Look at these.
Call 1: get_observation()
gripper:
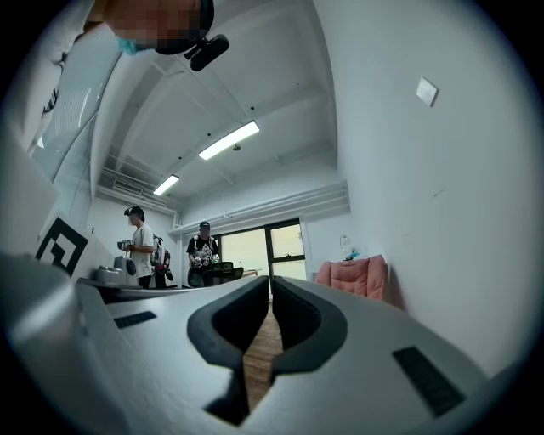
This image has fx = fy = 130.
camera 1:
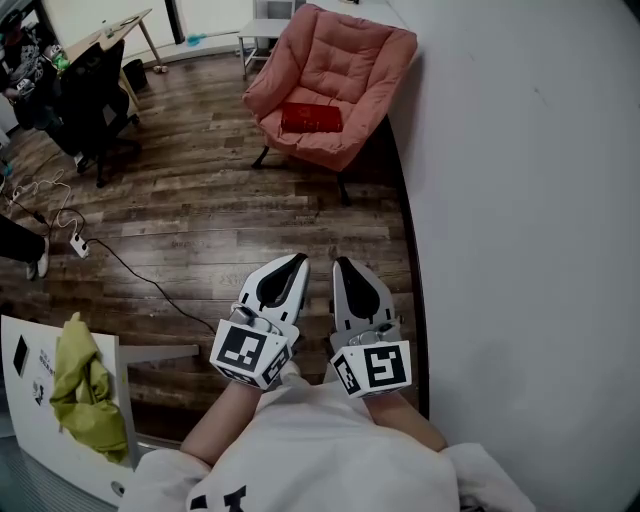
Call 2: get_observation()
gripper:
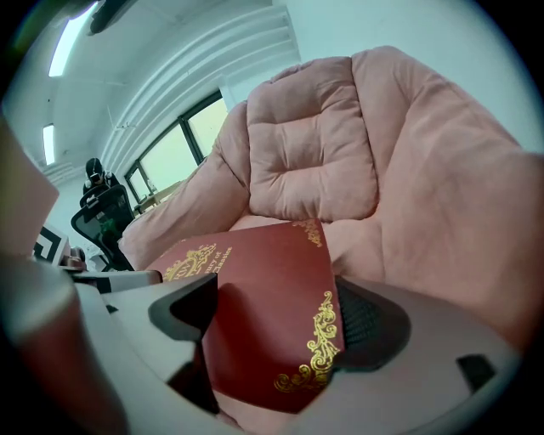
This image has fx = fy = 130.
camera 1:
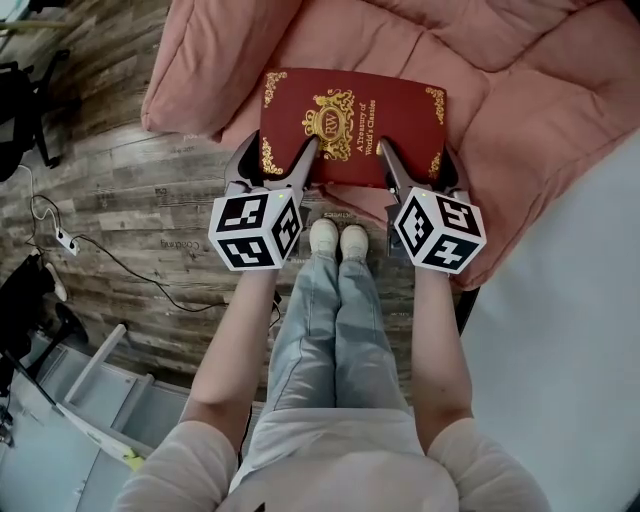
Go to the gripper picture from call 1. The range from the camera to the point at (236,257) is 3.4 meters.
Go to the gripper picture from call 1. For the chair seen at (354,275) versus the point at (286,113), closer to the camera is the chair seen at (354,275).
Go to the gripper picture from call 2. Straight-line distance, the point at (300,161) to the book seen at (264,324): 0.3 meters.
